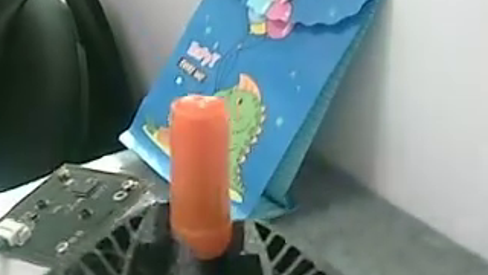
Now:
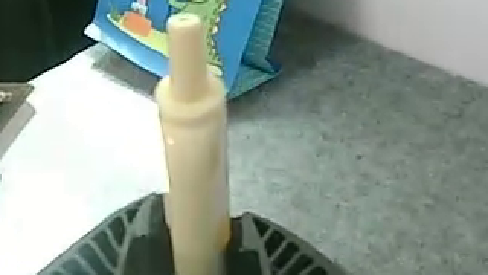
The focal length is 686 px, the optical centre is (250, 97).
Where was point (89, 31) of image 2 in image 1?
[123, 137]
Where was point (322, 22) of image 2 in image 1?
[340, 171]
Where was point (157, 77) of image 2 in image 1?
hidden
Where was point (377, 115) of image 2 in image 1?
[381, 268]
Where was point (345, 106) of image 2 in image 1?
[352, 253]
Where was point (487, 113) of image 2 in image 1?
out of view
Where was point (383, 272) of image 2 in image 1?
out of view
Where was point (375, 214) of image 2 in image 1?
out of view
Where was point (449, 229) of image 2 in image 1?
out of view
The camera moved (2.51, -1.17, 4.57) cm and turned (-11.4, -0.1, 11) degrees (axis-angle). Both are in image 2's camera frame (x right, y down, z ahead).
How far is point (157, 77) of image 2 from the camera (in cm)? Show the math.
In image 1: hidden, so can't triangulate
Depth ≈ 67.0 cm
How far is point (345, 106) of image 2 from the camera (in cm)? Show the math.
In image 1: (352, 253)
Lens distortion: small
With the camera's turn undone = (352, 253) rotated by (11.4, 0.1, -11) degrees = (365, 93)
Shift in x = 365 - 345 = 20 px
Pixels from centre = 365 - 250 = 115 px
Depth = (focal length · move right - pixels from centre · move ahead) / shift = (686 · 2.51 - 115 · 4.57) / 20 = (1721.86 - 525.55) / 20 = 1196.31 / 20 = 59.8 cm
